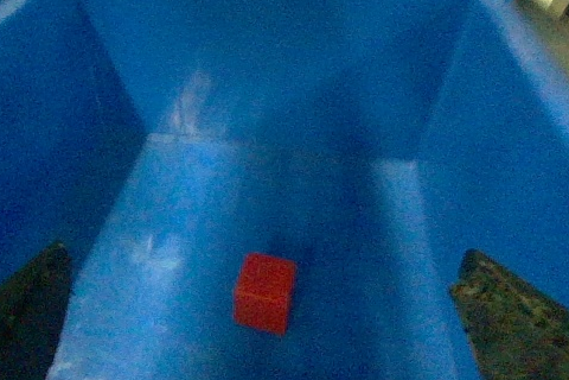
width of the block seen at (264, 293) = 36 mm
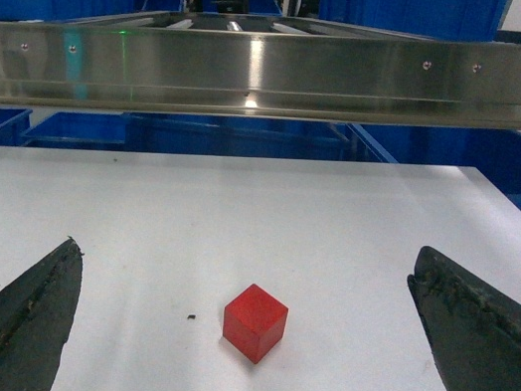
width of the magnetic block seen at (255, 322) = 45 mm
